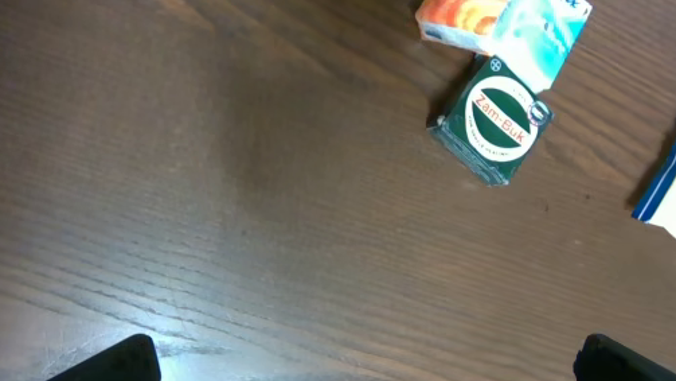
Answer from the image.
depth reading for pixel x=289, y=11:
27.9 cm.
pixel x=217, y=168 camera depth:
26.8 cm.
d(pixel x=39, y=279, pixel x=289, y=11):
21.2 cm.
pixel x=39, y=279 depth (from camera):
24.7 cm.
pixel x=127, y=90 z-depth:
25.8 cm.
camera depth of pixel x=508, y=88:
28.4 cm.
